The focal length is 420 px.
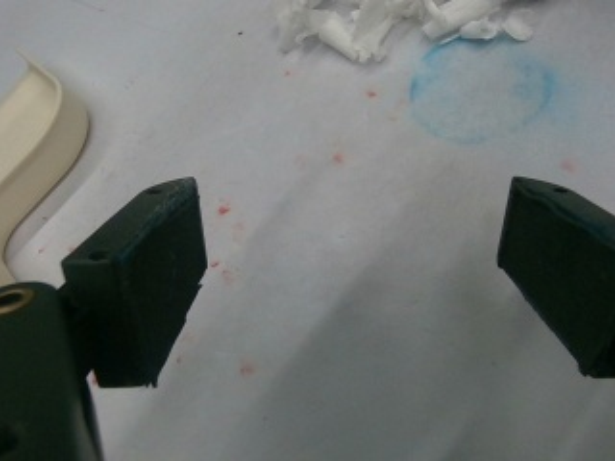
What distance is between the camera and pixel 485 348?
0.337ft

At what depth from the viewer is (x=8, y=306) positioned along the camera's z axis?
72mm

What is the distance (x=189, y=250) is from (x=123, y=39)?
0.615ft

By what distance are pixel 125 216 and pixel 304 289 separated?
0.190 ft

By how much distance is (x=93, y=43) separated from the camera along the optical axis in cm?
24.6

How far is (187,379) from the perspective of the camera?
12.9 cm

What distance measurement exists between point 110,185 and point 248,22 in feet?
0.327

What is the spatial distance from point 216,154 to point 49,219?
83 millimetres

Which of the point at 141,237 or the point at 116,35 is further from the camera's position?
the point at 116,35

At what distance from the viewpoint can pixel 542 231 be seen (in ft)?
0.259

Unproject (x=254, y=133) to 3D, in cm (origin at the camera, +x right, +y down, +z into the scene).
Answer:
(-2.1, -3.8, 16.5)

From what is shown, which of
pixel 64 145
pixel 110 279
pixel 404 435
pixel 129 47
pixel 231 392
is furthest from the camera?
pixel 129 47

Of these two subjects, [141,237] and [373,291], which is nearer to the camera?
[141,237]

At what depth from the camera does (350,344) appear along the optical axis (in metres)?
0.116

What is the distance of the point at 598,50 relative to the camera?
0.415 ft

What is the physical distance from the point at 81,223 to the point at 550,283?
0.174m

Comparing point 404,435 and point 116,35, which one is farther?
point 116,35

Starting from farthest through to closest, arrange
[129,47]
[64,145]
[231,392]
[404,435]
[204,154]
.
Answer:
[129,47] → [64,145] → [204,154] → [231,392] → [404,435]

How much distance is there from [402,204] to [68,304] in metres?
0.092

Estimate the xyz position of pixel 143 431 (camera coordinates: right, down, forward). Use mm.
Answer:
(-49, 60, 127)

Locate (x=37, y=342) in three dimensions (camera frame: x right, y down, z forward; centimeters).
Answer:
(-4.0, 1.7, 6.3)

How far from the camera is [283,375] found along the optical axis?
0.390 ft

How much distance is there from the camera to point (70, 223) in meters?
0.181
